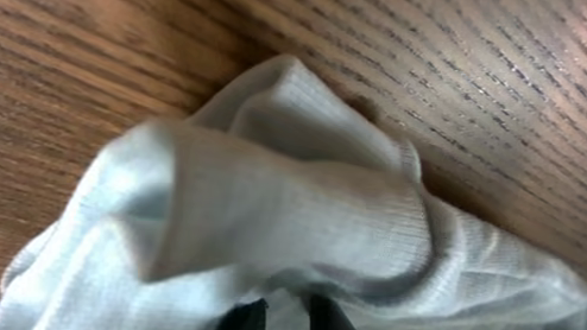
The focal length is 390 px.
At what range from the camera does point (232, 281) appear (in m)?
0.077

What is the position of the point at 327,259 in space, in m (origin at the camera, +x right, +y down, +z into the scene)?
(0.007, 0.019, 0.077)

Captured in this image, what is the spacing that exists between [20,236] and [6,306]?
19 mm

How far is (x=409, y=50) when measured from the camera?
0.211 feet

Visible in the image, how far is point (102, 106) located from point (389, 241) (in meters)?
0.058

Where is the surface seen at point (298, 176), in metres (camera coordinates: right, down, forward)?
(0.001, 0.002, 0.068)

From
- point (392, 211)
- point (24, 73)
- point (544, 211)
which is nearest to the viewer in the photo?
point (24, 73)

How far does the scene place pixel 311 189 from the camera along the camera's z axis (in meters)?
0.068

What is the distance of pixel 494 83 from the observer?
7.2 centimetres

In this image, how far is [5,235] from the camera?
71mm

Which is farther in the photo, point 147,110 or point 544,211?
point 544,211

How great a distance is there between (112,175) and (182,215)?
0.54 inches

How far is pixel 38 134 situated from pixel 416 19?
6.3 centimetres

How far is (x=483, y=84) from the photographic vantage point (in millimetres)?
71

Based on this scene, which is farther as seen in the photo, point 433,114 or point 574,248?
point 574,248

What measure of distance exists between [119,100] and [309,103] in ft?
0.099

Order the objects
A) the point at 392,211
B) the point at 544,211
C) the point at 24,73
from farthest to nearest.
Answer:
the point at 544,211 → the point at 392,211 → the point at 24,73

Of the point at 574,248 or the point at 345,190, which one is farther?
the point at 574,248

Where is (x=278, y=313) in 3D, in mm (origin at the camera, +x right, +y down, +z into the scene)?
(-4, 35, 90)

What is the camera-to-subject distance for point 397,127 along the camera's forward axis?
7.4 centimetres

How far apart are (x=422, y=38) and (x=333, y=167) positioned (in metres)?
0.027

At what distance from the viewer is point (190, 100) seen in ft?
0.204

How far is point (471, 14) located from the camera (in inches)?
2.46
